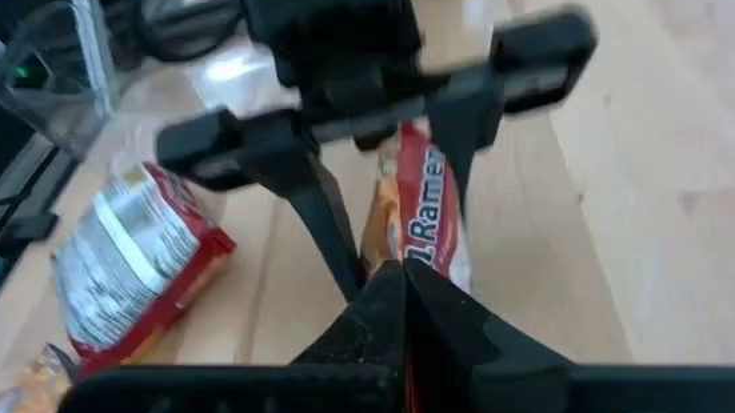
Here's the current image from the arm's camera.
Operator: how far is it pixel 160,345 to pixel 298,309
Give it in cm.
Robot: 8.7
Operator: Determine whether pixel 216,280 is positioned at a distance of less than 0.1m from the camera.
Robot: no
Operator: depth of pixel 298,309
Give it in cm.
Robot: 24.3
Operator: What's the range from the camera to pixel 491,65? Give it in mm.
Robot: 169
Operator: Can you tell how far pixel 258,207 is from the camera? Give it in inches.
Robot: 11.9
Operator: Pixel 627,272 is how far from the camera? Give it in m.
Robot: 0.208
